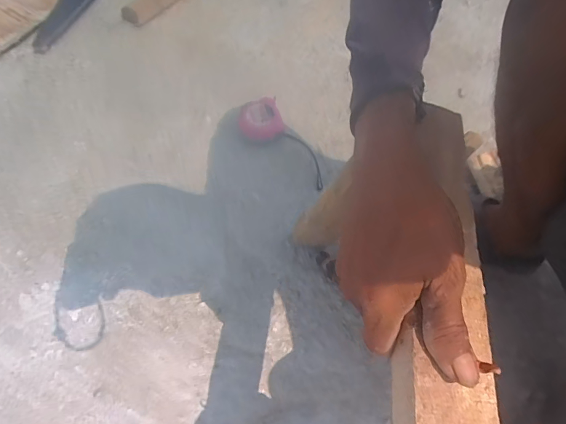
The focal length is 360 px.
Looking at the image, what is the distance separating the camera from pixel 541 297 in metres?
0.555

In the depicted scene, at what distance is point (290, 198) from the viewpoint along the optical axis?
62.1 cm

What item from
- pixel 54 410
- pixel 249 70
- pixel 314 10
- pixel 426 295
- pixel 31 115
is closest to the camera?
pixel 426 295

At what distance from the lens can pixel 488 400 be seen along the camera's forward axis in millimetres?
206

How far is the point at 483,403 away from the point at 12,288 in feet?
1.994

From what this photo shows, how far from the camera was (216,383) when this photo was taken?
0.479 metres

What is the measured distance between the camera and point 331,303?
52.5 centimetres

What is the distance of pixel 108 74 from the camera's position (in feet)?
2.419

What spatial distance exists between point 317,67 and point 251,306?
528 millimetres

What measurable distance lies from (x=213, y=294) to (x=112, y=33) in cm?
62.6

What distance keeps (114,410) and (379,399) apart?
34.4 cm

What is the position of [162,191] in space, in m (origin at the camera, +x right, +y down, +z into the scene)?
(-0.202, -0.035, 0.618)

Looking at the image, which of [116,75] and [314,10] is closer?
[116,75]

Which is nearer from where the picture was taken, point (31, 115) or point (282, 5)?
point (31, 115)

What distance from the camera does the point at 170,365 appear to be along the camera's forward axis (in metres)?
0.490

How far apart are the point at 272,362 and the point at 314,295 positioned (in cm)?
11.0

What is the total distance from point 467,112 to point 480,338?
659 millimetres

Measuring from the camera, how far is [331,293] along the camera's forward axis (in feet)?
1.754

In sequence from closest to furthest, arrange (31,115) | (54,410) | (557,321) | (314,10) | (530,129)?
(530,129)
(54,410)
(557,321)
(31,115)
(314,10)

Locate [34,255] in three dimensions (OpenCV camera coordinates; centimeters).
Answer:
(-38.0, 6.7, 56.7)

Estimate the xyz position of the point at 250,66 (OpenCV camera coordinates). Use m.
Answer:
(-0.073, -0.324, 0.810)

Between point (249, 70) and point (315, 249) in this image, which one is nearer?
point (315, 249)

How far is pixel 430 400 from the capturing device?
0.645 ft
